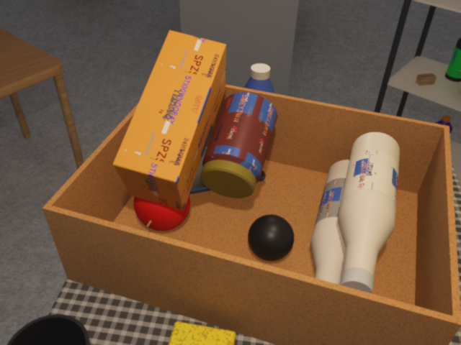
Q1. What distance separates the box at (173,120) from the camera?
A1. 47.2 cm.

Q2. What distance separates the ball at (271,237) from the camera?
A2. 52.4 cm.

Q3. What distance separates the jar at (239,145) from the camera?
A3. 52.8 cm.

